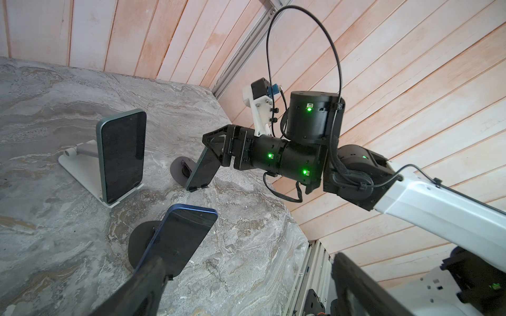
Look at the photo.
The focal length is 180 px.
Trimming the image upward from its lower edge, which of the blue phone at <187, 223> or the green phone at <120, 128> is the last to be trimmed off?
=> The green phone.
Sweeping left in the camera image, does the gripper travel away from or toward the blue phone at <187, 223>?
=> Toward.
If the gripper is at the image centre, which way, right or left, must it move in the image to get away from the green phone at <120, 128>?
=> Right.
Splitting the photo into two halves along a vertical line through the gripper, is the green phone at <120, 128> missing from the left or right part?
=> Right.
